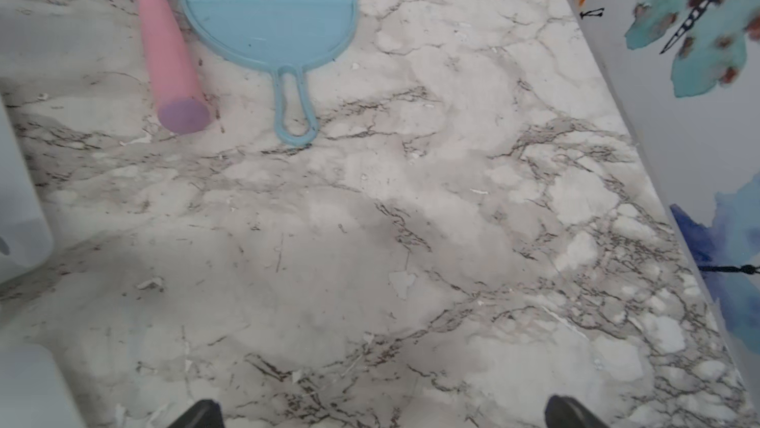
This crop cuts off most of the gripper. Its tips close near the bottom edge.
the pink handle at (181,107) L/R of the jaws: Left.
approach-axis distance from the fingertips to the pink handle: 12.9cm.
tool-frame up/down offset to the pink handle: 5.9cm up.
